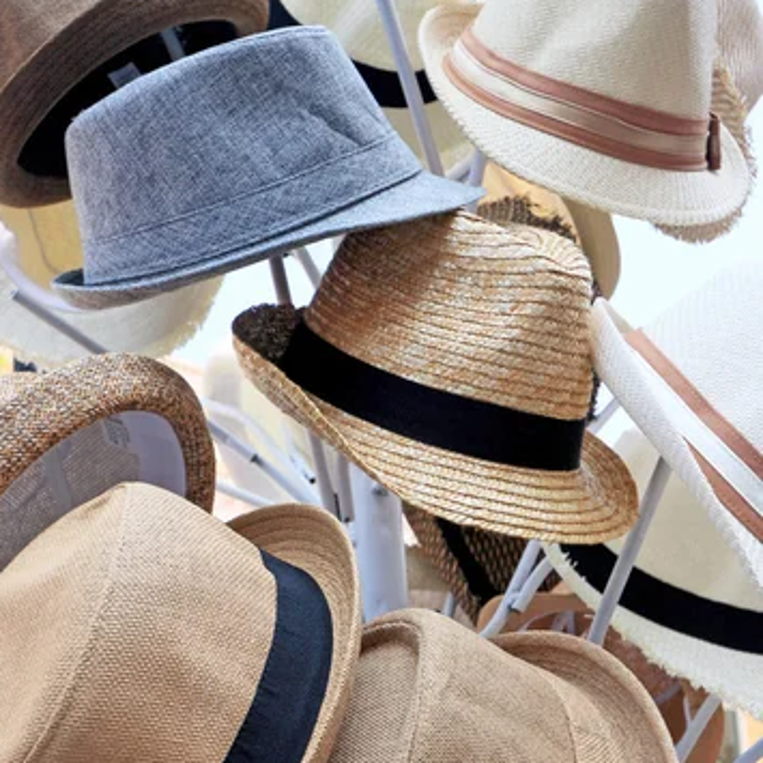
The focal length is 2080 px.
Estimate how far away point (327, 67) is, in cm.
118.0
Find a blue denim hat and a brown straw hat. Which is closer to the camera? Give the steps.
Blue denim hat: pixel (235, 168), depth: about 116.0 cm
Brown straw hat: pixel (142, 725), depth: about 103.3 cm
Compare the depths: 103.3 < 116.0
Closer: brown straw hat
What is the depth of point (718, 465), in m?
1.250
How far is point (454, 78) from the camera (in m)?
1.335
